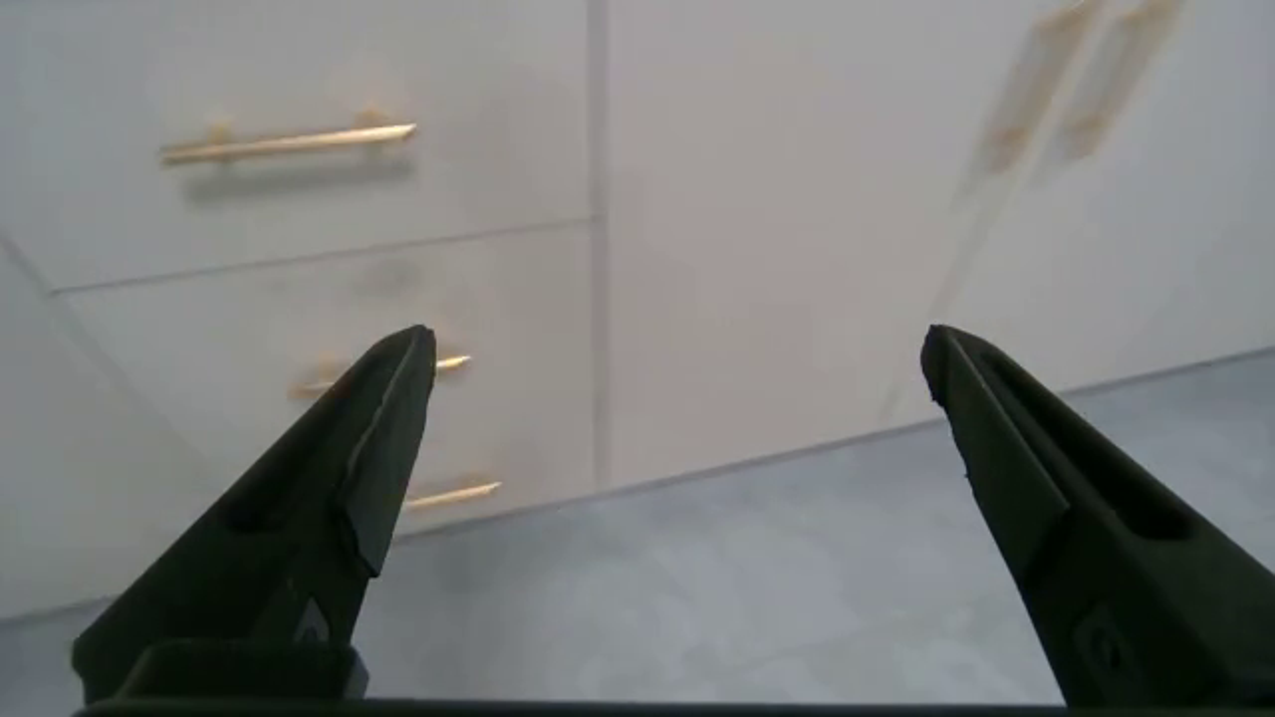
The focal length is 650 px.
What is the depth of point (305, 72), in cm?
44.0
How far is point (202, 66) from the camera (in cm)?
41.8
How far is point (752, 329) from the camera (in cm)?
77.1
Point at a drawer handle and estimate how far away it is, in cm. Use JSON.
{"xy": [373, 132], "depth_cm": 45.8}
